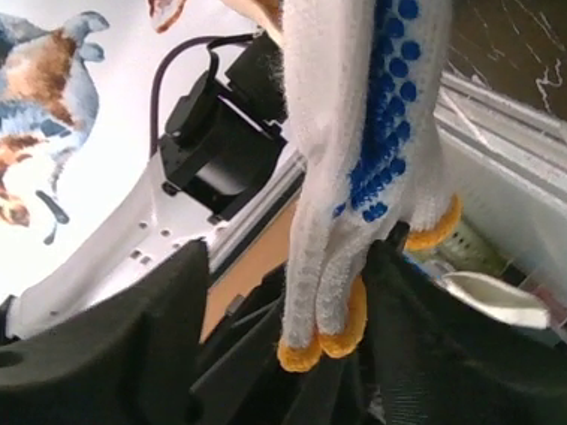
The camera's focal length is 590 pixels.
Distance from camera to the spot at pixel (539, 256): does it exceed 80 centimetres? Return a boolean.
False
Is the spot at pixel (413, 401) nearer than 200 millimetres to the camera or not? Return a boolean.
True
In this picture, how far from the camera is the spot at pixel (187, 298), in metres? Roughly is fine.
Approx. 0.12 metres.
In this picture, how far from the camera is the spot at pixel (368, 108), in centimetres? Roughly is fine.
Approx. 11 centimetres.
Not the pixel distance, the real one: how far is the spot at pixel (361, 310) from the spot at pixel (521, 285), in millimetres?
Approx. 668 millimetres.
